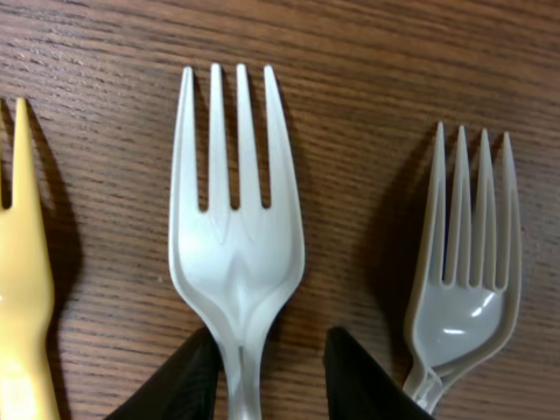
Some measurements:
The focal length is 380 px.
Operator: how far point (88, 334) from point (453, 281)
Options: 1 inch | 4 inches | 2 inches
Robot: 4 inches
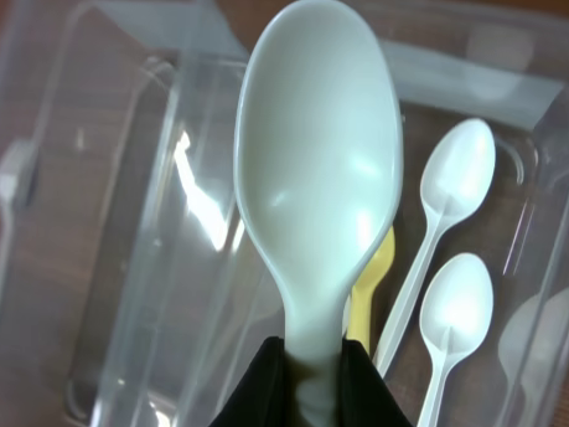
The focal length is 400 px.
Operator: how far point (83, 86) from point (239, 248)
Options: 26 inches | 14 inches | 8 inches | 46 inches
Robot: 8 inches
